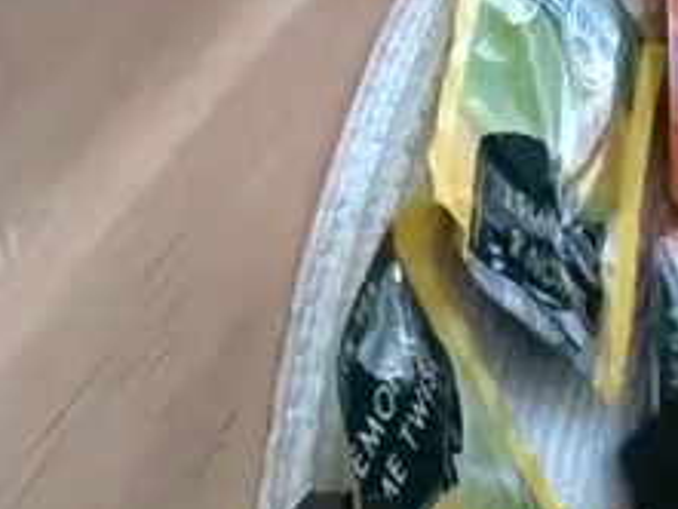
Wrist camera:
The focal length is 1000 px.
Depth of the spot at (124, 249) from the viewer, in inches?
4.3 in
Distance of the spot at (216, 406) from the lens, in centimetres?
11.5 cm
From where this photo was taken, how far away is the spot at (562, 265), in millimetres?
169 mm
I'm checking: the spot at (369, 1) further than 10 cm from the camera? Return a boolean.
true
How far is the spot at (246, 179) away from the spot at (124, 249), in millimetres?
21 mm
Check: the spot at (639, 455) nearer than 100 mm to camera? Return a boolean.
false
